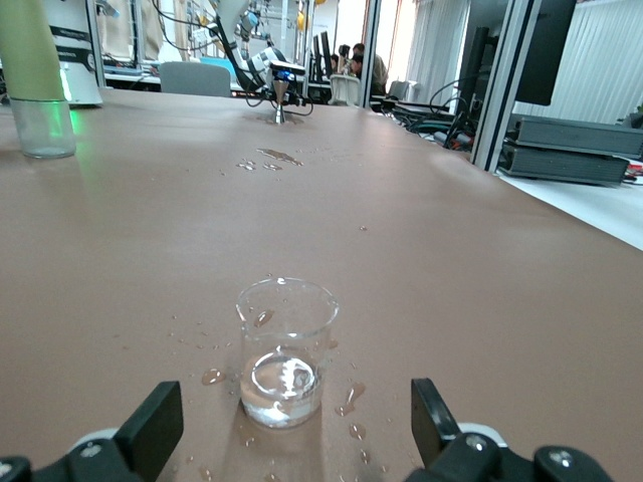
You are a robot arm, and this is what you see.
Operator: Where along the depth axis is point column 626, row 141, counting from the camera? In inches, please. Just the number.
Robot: 31.3
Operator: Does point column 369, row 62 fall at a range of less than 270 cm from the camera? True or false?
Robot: true
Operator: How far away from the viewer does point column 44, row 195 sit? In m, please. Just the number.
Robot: 0.457
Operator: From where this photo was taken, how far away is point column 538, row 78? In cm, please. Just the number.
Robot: 100.9
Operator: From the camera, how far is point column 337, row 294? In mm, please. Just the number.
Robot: 317
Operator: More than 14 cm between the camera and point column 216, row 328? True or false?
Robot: true
